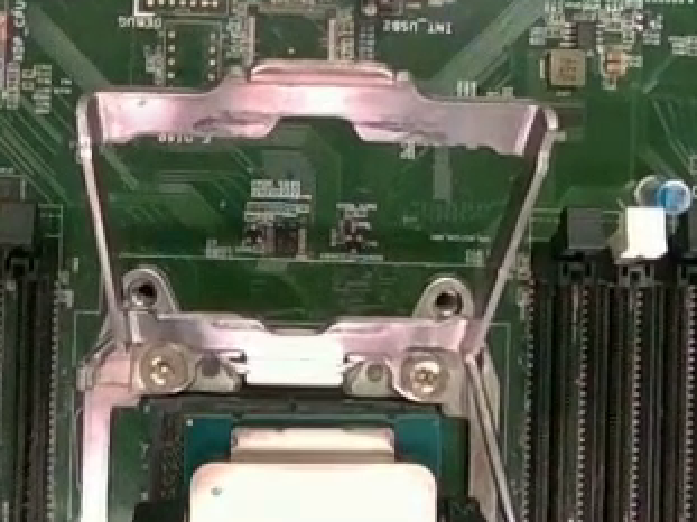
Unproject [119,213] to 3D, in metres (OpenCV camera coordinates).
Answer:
(-0.042, -0.009, 0.161)

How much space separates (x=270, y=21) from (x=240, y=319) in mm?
55

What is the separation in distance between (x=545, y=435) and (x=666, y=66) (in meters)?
0.072

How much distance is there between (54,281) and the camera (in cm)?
16.0

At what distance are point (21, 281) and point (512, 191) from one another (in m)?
0.091

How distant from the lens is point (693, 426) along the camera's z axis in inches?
6.71

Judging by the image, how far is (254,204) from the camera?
16.3 centimetres

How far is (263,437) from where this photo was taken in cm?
15.7

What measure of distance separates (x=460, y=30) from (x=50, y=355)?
0.315 feet

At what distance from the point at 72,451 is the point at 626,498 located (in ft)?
0.330

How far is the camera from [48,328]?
158 millimetres

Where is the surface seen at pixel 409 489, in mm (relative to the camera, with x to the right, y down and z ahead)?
(9, 35, 143)

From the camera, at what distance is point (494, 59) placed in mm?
166

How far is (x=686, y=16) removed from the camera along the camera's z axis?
170 mm

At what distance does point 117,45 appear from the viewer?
158 mm

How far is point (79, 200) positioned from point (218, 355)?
3.8cm

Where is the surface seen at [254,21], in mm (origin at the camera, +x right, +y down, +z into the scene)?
(-17, -44, 161)

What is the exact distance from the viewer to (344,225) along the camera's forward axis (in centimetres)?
16.5
